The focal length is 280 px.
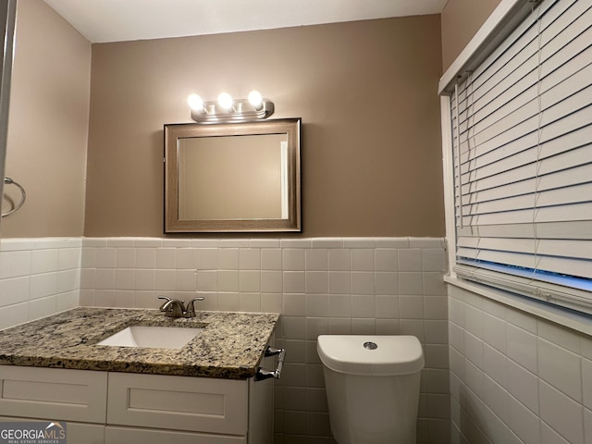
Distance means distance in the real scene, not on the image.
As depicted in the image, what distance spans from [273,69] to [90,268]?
1.42m

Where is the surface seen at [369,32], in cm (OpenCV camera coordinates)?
(37, -96, 143)

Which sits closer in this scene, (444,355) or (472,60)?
(472,60)

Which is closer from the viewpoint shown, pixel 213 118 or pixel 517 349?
pixel 517 349

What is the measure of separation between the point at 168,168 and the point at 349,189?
3.05 ft

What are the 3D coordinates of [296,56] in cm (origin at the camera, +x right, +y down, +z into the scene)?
(0, -85, 146)

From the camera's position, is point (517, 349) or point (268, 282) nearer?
point (517, 349)

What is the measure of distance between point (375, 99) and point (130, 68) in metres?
1.32

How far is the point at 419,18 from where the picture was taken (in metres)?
1.40

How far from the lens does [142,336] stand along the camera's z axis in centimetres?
130

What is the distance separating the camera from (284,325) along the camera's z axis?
138 centimetres

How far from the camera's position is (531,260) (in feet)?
2.77

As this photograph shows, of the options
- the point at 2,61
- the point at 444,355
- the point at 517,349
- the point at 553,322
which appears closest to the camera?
the point at 2,61

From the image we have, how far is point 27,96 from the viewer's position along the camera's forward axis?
4.06ft

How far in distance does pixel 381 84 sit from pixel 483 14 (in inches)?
18.1

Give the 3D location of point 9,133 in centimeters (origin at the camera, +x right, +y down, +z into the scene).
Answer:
(-119, -37, 118)

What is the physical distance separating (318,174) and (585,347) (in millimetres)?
1083

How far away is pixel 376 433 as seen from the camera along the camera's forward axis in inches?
41.5

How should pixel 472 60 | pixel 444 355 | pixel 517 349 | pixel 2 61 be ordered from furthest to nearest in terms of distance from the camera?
1. pixel 444 355
2. pixel 472 60
3. pixel 517 349
4. pixel 2 61

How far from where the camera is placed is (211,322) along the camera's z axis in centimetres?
127

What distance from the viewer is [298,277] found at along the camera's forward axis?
4.54 ft

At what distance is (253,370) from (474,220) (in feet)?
3.35

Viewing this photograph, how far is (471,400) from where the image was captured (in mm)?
1151
